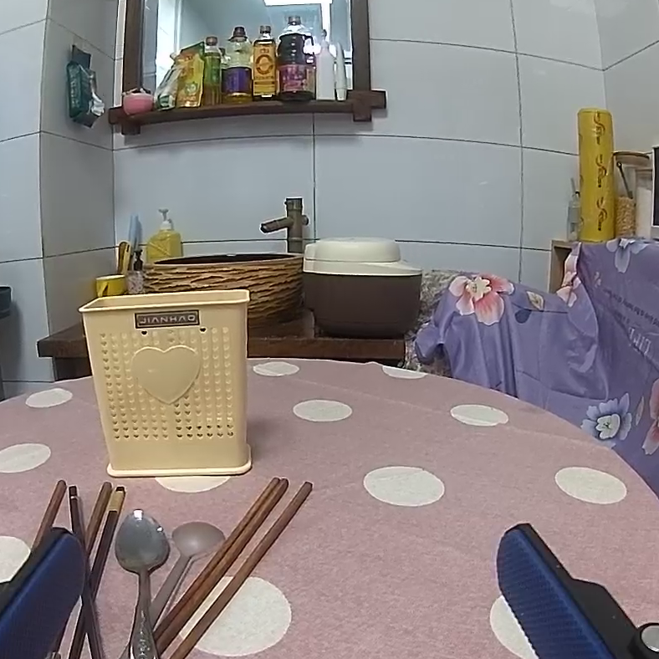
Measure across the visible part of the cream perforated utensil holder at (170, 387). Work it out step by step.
Actual size ≈ 13.4 cm
Opposite edges: (95, 385), (247, 381)
Apparent size = √((247 - 95)² + (385 - 381)²) = 152 px
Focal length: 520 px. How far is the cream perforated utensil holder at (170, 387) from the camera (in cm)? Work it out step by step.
Distance from the camera = focal length × actual size / apparent size = 520 × 13.4 / 152 = 45.8 cm
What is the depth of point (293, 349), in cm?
100.3
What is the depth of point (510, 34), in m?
1.143
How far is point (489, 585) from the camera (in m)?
0.294
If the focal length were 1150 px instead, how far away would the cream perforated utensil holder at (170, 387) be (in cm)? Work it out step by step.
Distance from the camera = focal length × actual size / apparent size = 1150 × 13.4 / 152 = 101.4 cm
